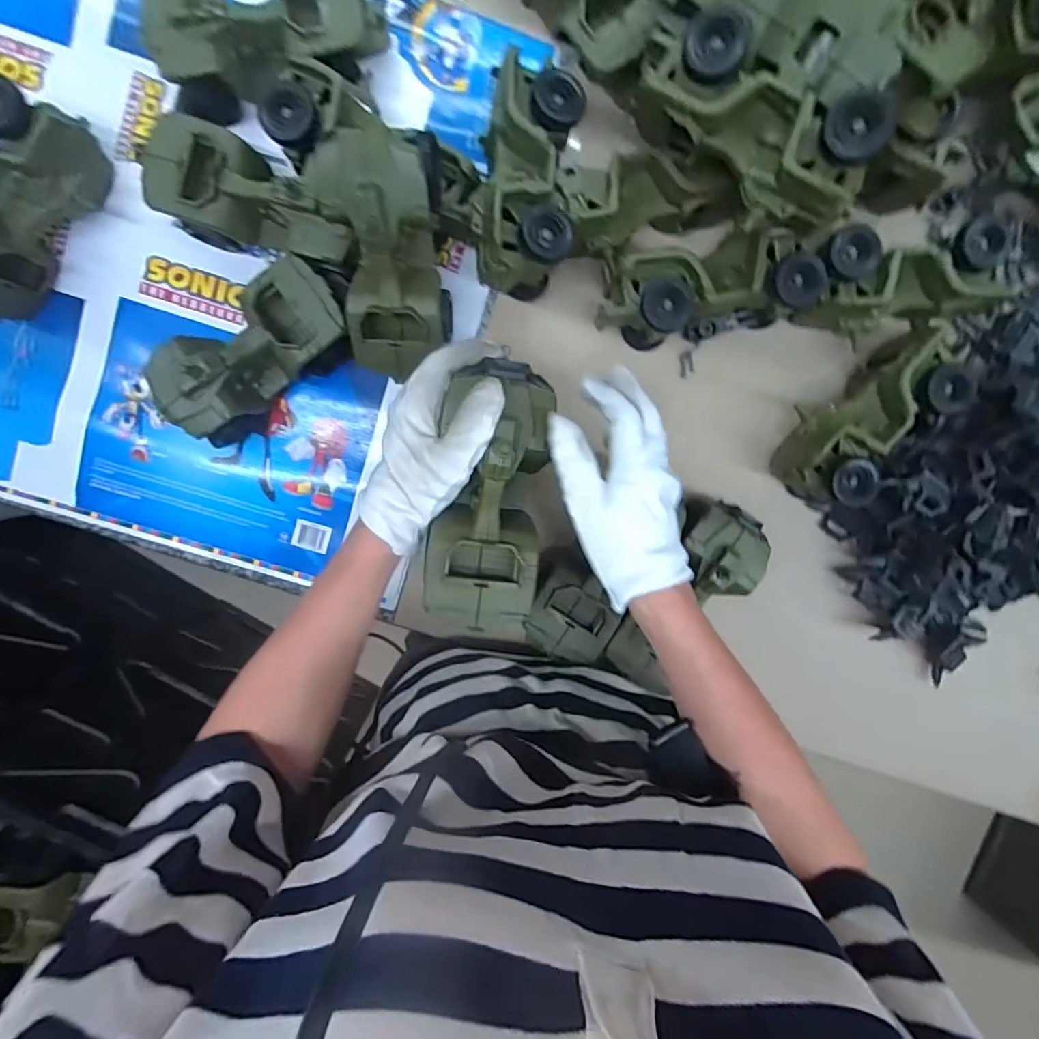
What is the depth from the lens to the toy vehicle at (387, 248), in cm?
42.8
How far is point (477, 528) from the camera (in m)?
0.348
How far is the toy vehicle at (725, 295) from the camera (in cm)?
48.0
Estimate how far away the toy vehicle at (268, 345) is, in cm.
47.2
